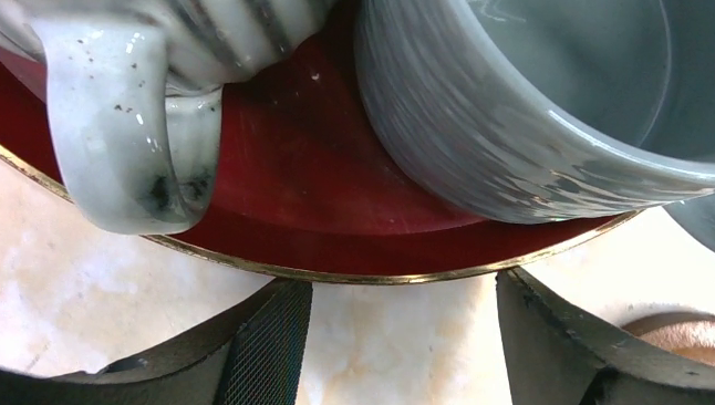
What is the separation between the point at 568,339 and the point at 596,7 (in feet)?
0.35

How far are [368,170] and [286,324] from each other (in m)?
0.05

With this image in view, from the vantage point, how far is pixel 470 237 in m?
0.13

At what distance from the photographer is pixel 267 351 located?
0.10 metres

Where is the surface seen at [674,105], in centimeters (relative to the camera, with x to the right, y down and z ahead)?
(9.0, -2.8, 12.8)

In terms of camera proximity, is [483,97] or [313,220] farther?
[313,220]

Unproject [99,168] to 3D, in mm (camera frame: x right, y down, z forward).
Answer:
(-39, -5, 76)

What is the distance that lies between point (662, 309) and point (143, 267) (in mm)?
181

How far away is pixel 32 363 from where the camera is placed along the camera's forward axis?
0.497 ft

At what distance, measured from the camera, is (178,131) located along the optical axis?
9.4cm

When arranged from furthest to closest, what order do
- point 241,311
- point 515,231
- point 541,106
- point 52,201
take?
point 52,201 > point 515,231 > point 241,311 > point 541,106

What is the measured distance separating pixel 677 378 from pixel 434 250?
74mm

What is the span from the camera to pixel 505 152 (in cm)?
7.7

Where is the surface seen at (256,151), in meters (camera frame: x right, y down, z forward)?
(-0.028, -0.015, 0.140)

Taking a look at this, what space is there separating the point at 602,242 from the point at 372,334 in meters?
0.09

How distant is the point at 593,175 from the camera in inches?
2.77

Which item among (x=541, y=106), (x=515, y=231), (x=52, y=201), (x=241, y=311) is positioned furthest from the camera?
(x=52, y=201)

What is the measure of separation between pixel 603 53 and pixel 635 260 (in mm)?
76

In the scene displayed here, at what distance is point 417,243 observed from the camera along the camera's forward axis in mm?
131

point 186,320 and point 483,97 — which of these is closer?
point 483,97

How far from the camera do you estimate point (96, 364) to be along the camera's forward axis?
15.3 cm

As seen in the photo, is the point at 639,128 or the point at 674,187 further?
the point at 639,128

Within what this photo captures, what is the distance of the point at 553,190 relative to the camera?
0.270 feet
